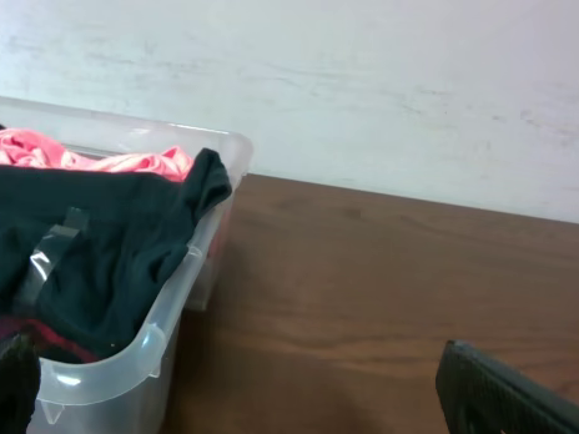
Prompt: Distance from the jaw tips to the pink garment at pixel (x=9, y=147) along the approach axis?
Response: 0.209 m.

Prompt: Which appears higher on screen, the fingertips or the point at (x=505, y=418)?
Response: The fingertips.

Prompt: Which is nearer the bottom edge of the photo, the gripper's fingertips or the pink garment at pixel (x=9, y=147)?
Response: The gripper's fingertips.

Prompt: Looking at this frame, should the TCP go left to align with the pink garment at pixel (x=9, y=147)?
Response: Yes.

